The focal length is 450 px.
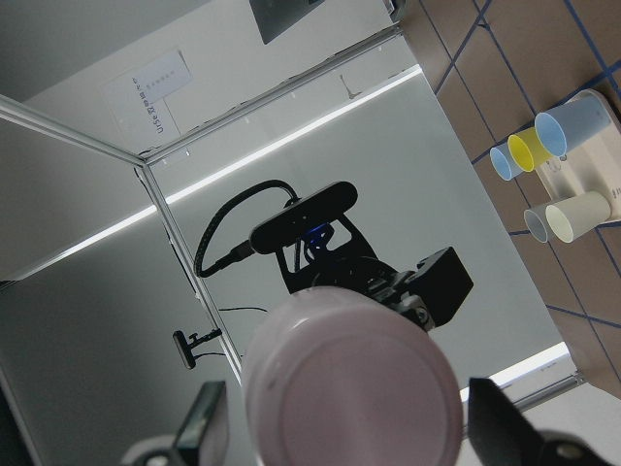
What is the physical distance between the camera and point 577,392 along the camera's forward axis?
4.328 feet

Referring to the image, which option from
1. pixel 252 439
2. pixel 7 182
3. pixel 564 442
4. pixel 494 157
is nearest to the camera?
pixel 564 442

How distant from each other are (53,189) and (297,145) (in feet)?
4.396

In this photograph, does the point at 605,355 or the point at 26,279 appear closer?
the point at 605,355

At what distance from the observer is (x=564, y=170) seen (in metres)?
0.885

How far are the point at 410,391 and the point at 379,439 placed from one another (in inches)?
0.67

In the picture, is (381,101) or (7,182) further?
(7,182)

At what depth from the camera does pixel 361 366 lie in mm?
136

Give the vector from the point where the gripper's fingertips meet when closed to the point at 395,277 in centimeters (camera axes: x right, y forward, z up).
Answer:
(3.9, 12.2, 3.1)

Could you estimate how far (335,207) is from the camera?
0.327m

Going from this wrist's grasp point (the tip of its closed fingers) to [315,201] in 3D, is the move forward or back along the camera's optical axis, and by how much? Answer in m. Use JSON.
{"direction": "forward", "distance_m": 0.166}

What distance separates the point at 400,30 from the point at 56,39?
214.6 cm

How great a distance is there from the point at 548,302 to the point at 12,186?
2.633 m

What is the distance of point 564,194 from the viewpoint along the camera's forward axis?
92.9 centimetres

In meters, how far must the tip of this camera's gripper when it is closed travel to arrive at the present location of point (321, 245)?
0.184

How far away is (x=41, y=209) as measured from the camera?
241.7 cm

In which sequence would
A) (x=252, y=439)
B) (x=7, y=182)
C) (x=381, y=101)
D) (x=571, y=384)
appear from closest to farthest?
(x=252, y=439)
(x=571, y=384)
(x=381, y=101)
(x=7, y=182)

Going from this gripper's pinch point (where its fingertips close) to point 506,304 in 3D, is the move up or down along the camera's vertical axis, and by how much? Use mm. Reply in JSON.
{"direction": "down", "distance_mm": 303}

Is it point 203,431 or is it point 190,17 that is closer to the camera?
point 203,431

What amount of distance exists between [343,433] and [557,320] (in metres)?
1.396

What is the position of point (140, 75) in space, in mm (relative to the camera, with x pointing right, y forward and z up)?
(-980, 2497, 864)

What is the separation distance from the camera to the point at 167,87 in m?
2.483

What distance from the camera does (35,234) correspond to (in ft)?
7.933

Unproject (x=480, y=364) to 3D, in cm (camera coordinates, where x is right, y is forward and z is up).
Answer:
(80.7, 219.6, -65.9)

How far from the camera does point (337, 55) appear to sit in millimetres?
1377

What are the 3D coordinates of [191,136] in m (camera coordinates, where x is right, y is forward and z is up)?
(-0.381, 1.376, 0.287)

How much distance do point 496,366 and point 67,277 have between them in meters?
2.259
